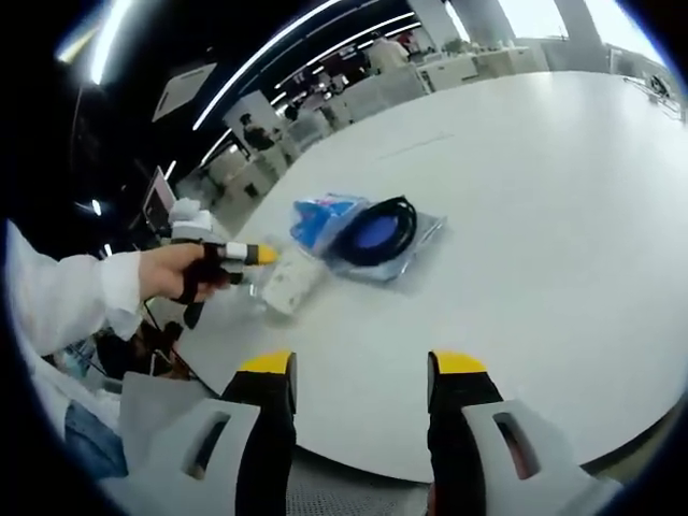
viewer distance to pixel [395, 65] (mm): 1951
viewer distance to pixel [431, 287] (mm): 223
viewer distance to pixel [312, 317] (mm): 281
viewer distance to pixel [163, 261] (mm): 224
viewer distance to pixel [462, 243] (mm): 238
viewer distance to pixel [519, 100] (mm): 407
